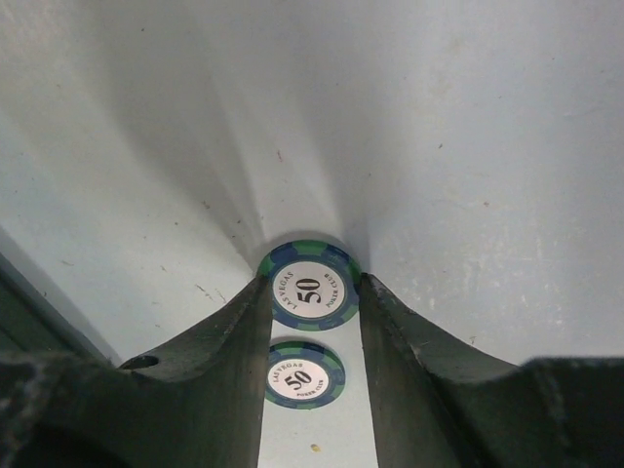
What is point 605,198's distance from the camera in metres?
0.130

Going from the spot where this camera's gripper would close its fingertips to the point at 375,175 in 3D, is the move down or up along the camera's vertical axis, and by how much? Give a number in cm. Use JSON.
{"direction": "up", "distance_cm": 3.6}

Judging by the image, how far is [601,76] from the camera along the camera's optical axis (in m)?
0.112

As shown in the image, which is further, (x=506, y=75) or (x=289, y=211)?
(x=289, y=211)

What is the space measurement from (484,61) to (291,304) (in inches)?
3.95

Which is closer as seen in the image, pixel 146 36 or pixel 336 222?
pixel 146 36

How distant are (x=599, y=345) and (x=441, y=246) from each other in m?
0.082

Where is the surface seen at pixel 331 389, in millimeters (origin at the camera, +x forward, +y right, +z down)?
(181, 8, 67)

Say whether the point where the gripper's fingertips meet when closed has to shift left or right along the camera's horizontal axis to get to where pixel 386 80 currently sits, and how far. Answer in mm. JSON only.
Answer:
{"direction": "right", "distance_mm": 20}

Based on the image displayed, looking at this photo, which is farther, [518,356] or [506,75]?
[518,356]

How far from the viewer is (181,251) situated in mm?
150

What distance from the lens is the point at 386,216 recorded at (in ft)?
0.453

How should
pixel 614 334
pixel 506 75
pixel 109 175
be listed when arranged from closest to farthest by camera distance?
pixel 506 75 < pixel 109 175 < pixel 614 334

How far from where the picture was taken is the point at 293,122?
0.405 feet

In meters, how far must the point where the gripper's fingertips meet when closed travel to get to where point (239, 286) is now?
0.029

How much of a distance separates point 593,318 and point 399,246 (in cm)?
8.2

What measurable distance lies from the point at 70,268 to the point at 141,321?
0.034 m

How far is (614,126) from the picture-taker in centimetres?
11.8

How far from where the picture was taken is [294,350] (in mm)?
170

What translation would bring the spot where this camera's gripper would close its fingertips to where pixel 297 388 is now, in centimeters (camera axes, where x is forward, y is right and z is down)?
(3.3, -0.7, 4.9)

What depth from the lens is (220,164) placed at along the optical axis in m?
0.132

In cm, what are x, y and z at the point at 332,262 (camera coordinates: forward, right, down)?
(14.5, 0.7, 1.0)

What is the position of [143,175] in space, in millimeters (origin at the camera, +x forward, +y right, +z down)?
(136, -54, -19)

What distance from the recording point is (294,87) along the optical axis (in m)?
0.118

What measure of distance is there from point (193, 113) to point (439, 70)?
0.233 ft

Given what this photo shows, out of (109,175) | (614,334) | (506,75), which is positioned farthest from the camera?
(614,334)

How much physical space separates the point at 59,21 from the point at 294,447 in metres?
0.200
